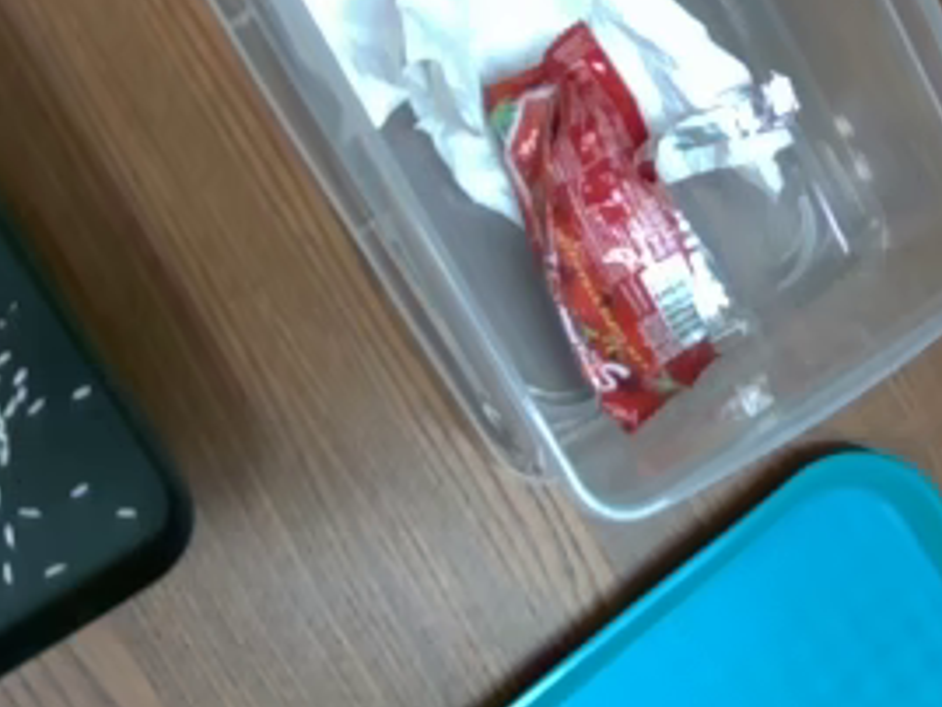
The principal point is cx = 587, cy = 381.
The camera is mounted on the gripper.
x, y, z in cm of the red wrapper relative to the camera (x forward, y left, z up)?
Answer:
(41.1, -1.9, 3.2)
